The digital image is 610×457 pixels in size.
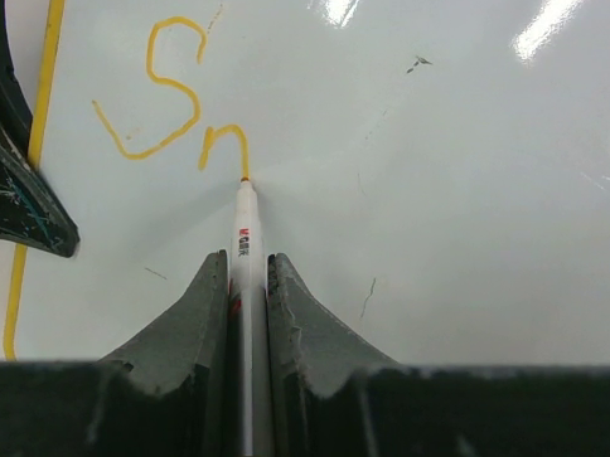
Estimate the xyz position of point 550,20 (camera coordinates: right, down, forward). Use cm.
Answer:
(6.7, -5.7, 15.3)

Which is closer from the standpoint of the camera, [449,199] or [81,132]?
[449,199]

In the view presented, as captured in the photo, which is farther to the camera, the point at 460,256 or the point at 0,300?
the point at 0,300

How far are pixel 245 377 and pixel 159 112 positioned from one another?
12.6cm

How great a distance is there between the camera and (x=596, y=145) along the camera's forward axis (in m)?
0.162

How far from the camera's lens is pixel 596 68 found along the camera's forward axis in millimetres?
155

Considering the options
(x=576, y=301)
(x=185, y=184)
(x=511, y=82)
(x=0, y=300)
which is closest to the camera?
(x=511, y=82)

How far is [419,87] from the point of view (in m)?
0.168

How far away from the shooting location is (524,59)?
0.519 feet

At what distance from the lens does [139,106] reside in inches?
7.74

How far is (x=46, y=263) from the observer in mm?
243

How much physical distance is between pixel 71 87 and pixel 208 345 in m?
0.156

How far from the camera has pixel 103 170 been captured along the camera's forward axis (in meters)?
0.213

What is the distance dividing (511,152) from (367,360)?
11.1 cm

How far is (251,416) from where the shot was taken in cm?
9.1

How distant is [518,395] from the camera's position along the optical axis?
3.5cm

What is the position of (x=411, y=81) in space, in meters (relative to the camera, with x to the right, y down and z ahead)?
(0.032, -0.045, 0.168)

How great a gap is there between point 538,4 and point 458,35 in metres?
0.022

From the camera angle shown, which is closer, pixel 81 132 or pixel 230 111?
pixel 230 111

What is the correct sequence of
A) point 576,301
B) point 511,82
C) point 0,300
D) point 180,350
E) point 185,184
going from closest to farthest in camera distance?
point 180,350 → point 511,82 → point 576,301 → point 185,184 → point 0,300

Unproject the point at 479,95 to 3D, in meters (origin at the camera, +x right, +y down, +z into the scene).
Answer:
(0.051, -0.040, 0.165)

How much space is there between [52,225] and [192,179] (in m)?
0.069

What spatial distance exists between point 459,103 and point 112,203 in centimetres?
13.8
